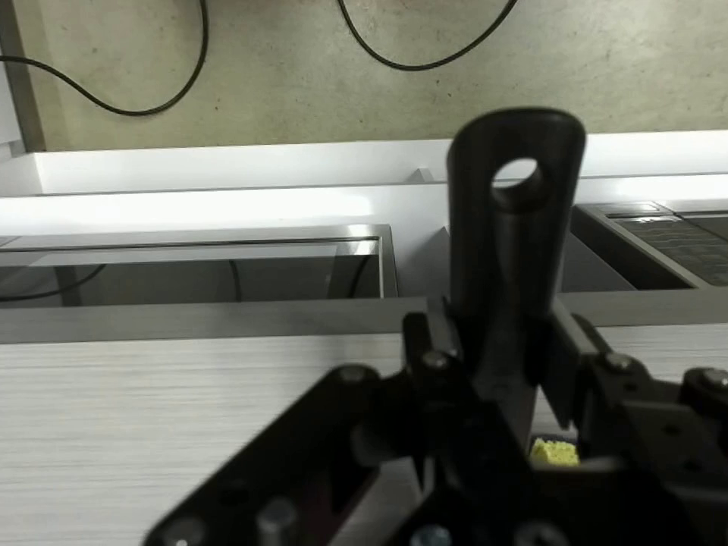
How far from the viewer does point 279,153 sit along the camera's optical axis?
1.060m

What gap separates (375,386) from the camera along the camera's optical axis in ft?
0.388

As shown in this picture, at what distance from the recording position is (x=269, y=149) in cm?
106.0

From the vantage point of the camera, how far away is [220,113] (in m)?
1.159

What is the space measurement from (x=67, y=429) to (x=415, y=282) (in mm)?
477

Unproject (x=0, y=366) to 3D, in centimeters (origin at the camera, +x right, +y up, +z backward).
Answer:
(-16.1, -4.2, -25.4)

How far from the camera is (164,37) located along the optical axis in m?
1.115

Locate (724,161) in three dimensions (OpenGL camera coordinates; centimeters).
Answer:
(66.2, 20.6, -99.6)

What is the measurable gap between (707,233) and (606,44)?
697 millimetres

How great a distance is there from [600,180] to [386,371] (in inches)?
19.33

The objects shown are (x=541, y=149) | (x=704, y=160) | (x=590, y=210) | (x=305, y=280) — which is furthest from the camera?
(x=704, y=160)

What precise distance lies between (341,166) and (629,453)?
994 millimetres

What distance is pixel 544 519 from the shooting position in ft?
0.241

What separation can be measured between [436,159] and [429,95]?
6.33 inches

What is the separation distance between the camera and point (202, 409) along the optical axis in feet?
0.852

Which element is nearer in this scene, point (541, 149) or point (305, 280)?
point (541, 149)

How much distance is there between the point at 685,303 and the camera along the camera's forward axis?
10.06 inches

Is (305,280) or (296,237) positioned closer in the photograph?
(305,280)

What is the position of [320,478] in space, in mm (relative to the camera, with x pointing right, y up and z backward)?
(-8, -36, -98)

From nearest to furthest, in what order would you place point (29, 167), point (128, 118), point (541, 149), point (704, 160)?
point (541, 149)
point (704, 160)
point (29, 167)
point (128, 118)

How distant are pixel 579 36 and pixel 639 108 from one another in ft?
0.628

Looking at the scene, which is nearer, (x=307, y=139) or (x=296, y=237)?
(x=296, y=237)

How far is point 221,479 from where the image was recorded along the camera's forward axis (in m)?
0.092
